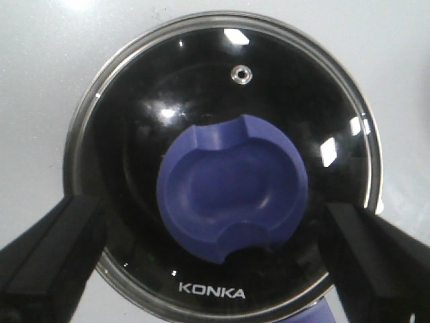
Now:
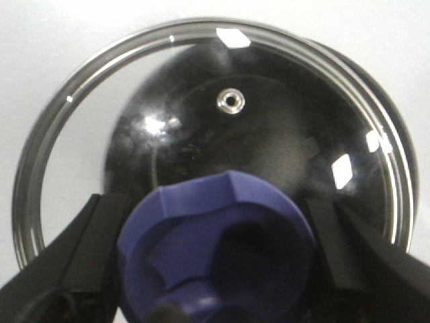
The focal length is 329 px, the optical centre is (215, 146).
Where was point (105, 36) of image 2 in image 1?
[68, 24]
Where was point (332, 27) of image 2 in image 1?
[290, 14]
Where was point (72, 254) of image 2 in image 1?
on the gripper
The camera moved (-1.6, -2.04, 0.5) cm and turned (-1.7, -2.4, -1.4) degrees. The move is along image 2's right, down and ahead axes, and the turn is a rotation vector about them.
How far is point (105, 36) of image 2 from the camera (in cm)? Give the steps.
In image 1: (68, 24)
Lens distortion: small
With the camera's turn undone = (68, 24) rotated by (1.7, 2.4, 1.4) degrees = (86, 12)
Parallax in y = 12 - 36 = -24 px
Pixels from centre = 12 - 146 = -134 px
Depth = (focal length * move down - pixels from centre * move ahead) / parallax = (329 * (-2.04) - (-134) * 0.5) / (-24) = (-671.16 - (-67)) / (-24) = -604.16 / (-24) = 25.2 cm
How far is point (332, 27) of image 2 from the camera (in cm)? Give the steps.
In image 1: (290, 14)
Lens distortion: small
With the camera's turn undone = (290, 14) rotated by (1.7, 2.4, 1.4) degrees = (309, 3)
Parallax in y = 3 - 27 = -24 px
Pixels from centre = 3 - 146 = -143 px
Depth = (focal length * move down - pixels from centre * move ahead) / parallax = (329 * (-2.04) - (-143) * 0.5) / (-24) = (-671.16 - (-71.5)) / (-24) = -599.66 / (-24) = 25.0 cm
